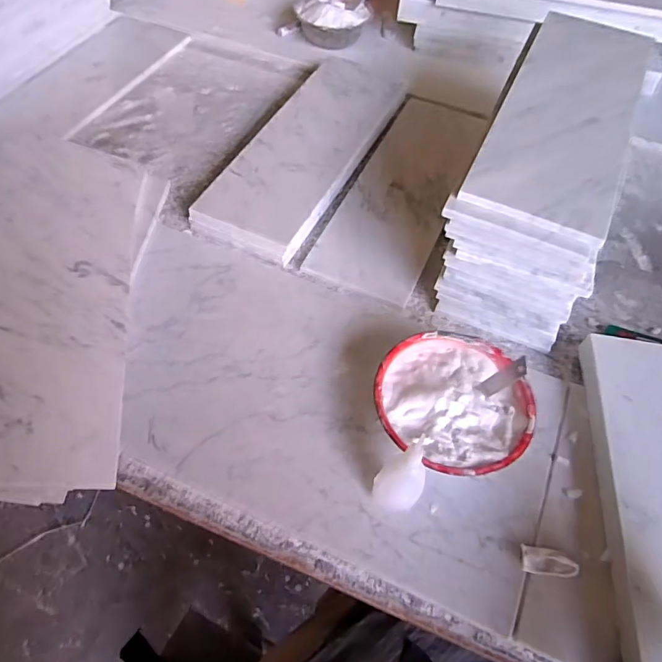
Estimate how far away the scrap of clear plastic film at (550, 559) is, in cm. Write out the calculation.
Edges: (520, 558), (579, 568)
Actual size ≈ 5.8 cm
Size in pixels = √((579 − 520)² + (568 − 558)²) = 60 px
Focal length ≈ 470 px
Depth = focal length × actual size / size in pixels = 470 × 5.8 / 60 = 45.4 cm
